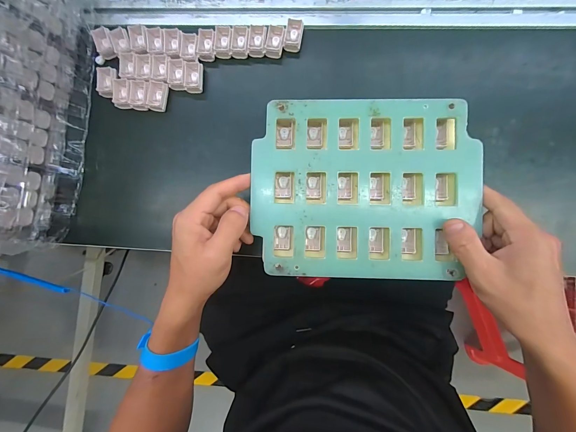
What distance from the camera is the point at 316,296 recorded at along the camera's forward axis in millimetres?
447

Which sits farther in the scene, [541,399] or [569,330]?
[541,399]

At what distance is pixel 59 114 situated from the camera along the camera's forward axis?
348 mm

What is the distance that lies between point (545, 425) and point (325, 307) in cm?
25.5

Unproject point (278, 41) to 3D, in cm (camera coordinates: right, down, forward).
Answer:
(-1.2, -22.3, 35.6)

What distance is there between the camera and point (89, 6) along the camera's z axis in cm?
37.0

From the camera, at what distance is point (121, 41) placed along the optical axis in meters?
0.365

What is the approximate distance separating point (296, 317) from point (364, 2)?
1.434ft

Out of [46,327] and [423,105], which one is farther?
[46,327]

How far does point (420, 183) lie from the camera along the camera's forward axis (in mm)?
281

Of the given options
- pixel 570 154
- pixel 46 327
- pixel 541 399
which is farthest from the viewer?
pixel 46 327

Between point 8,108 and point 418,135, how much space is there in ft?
1.421

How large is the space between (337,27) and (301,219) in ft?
0.855

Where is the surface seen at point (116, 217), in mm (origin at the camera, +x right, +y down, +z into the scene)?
(-233, 2, 378)

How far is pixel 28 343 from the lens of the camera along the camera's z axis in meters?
1.245

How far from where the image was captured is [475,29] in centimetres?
34.2

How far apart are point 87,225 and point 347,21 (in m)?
0.432

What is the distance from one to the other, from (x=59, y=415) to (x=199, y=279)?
1.128 metres

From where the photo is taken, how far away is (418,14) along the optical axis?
353mm

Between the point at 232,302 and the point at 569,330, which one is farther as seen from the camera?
the point at 232,302

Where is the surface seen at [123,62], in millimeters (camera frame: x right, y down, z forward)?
(-215, -201, 364)

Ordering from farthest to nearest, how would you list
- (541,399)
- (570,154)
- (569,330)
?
(570,154), (541,399), (569,330)

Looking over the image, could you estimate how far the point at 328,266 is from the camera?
0.915 ft
